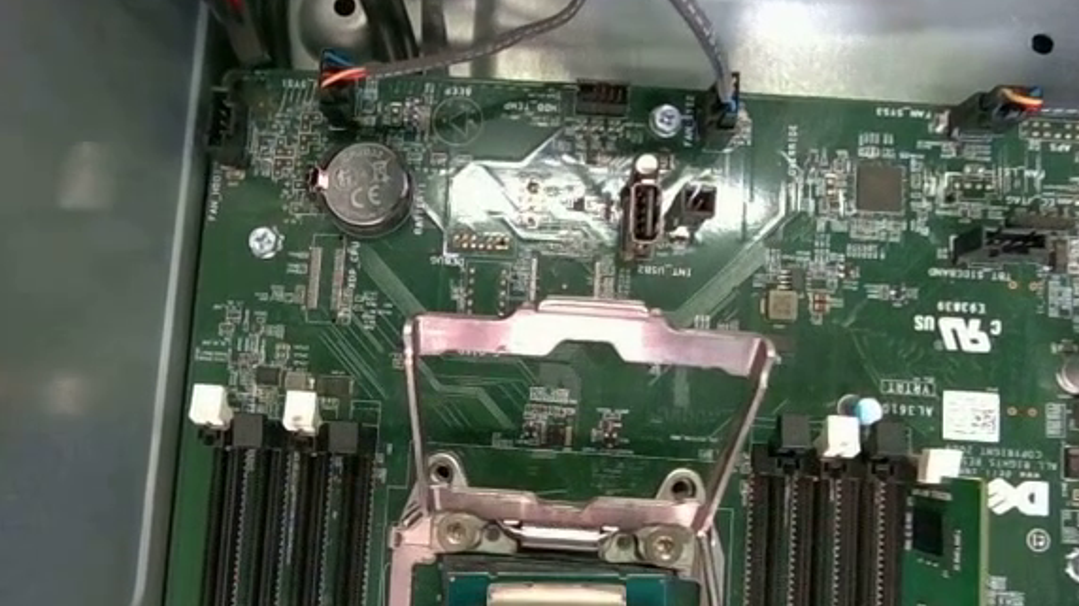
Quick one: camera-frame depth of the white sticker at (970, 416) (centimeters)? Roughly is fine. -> 17 cm
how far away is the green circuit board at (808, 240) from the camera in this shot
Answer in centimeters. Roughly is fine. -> 18 cm
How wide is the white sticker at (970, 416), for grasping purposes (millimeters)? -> 13 mm
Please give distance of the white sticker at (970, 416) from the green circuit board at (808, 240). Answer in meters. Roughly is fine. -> 0.06 m
